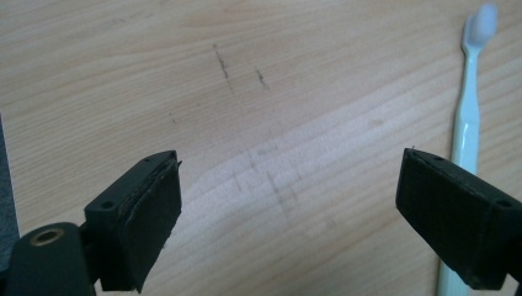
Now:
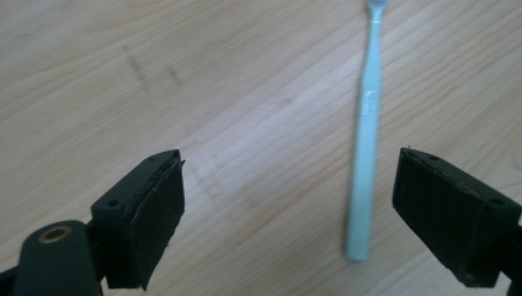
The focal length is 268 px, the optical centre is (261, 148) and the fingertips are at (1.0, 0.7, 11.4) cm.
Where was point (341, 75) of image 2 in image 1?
[435, 106]
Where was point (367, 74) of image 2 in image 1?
[464, 108]
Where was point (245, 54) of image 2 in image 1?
[337, 71]
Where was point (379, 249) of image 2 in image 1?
out of view
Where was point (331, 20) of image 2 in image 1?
[426, 53]
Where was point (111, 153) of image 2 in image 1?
[181, 145]
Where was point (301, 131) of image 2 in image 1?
[390, 155]
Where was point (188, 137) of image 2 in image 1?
[270, 141]
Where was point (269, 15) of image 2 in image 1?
[363, 39]
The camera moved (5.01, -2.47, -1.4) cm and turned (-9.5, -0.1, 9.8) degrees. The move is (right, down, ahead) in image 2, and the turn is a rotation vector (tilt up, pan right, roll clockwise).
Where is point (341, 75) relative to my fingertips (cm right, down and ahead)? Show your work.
Same point in image 1: (435, 106)
Lens distortion: small
With the camera's turn undone = (435, 106) rotated by (9.5, 0.1, -9.8) degrees = (430, 28)
Shift in x = 430 - 341 = 89 px
Pixels from centre = 430 - 261 = 169 px
Depth = (focal length * move right - pixels from centre * move ahead) / shift = (268 * 5.01 - 169 * (-1.4)) / 89 = (1342.68 - (-236.6)) / 89 = 1579.28 / 89 = 17.7 cm
Right of the camera = (x - centre x) * depth / focal length = (341 - 261) * 17.7 / 268 = 5.3 cm
Down from the camera = (y - centre y) * depth / focal length = (75 - 148) * 17.7 / 268 = -4.8 cm
Offset = (right, down, depth) - fingertips = (5.3, -4.8, 17.7) - (1.0, 0.7, 11.4) = (4.3, -5.5, 6.3) cm
Between the fingers? no
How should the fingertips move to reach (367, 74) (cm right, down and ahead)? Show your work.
Same point in image 1: (464, 108)
Lens distortion: small
With the camera's turn undone = (464, 108) rotated by (9.5, 0.1, -9.8) degrees = (461, 25)
Shift in x = 461 - 367 = 94 px
Pixels from centre = 461 - 261 = 200 px
Depth = (focal length * move right - pixels from centre * move ahead) / shift = (268 * 5.01 - 200 * (-1.4)) / 94 = (1342.68 - (-280)) / 94 = 1622.68 / 94 = 17.3 cm
Right of the camera = (x - centre x) * depth / focal length = (367 - 261) * 17.3 / 268 = 6.8 cm
Down from the camera = (y - centre y) * depth / focal length = (74 - 148) * 17.3 / 268 = -4.8 cm
Offset = (right, down, depth) - fingertips = (6.8, -4.8, 17.3) - (1.0, 0.7, 11.4) = (5.8, -5.5, 5.9) cm
Between the fingers? no
